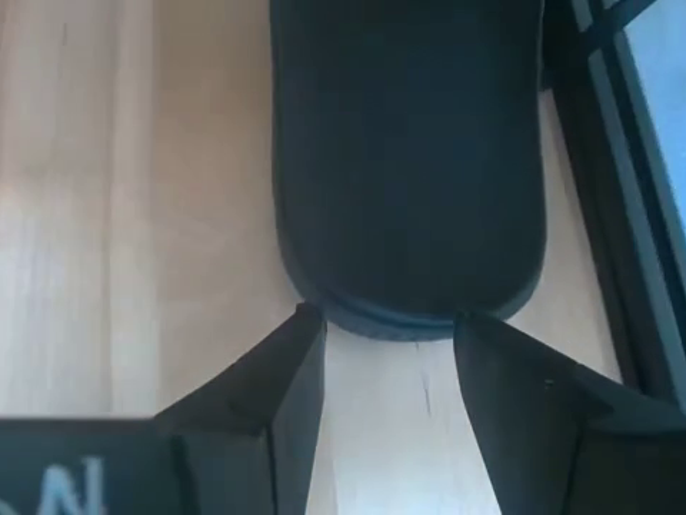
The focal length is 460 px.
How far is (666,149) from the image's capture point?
6.91 inches

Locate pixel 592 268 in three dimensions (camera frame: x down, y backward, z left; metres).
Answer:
(0.004, -0.166, -0.089)

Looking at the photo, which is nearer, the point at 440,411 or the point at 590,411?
the point at 590,411

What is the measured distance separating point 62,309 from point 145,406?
1.47 inches

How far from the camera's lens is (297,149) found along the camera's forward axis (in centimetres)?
12.4

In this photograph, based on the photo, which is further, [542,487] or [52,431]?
[542,487]

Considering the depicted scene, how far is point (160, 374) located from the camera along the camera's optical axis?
134 mm

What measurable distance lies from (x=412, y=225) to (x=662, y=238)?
3.75 inches

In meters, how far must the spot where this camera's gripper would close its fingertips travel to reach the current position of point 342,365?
0.039

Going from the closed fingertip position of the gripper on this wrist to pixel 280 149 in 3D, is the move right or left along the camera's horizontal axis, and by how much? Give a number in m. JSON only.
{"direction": "left", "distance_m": 0.026}

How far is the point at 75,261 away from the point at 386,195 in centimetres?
9.4

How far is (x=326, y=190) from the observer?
0.401ft

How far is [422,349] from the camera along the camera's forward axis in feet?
0.490

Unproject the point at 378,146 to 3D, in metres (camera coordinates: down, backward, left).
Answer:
(-0.030, -0.127, -0.010)

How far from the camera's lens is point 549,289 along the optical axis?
16.1 centimetres

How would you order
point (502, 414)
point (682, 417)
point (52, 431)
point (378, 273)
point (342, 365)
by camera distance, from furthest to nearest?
point (342, 365) > point (378, 273) > point (502, 414) > point (682, 417) > point (52, 431)

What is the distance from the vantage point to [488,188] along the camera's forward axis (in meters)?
0.130

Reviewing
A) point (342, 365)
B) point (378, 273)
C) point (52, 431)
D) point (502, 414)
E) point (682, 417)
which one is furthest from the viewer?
point (342, 365)

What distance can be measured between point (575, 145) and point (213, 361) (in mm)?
146

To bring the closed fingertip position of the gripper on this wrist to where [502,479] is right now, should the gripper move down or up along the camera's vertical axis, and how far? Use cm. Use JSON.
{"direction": "down", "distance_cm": 2.2}

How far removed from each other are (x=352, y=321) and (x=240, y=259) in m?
0.045

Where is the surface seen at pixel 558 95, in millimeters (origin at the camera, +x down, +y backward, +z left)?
(-61, -173, -81)

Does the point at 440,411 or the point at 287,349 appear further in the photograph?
the point at 440,411

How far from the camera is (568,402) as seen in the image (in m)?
0.065

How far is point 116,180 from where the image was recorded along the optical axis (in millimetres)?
144

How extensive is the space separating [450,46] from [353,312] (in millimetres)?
86

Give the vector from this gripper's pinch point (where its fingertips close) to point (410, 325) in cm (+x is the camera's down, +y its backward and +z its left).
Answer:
(-0.1, -0.9, -0.8)
